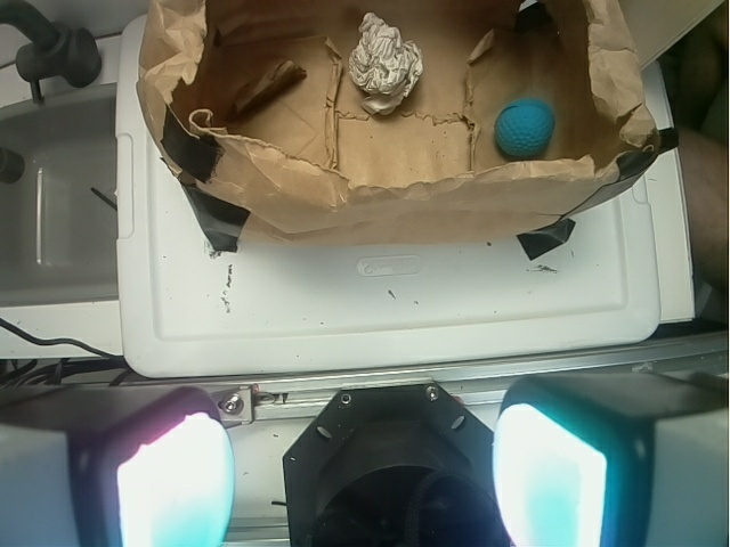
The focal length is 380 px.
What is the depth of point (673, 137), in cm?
15.5
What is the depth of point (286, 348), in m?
0.27
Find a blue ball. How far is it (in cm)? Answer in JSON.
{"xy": [526, 122], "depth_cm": 24.7}
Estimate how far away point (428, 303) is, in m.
0.27
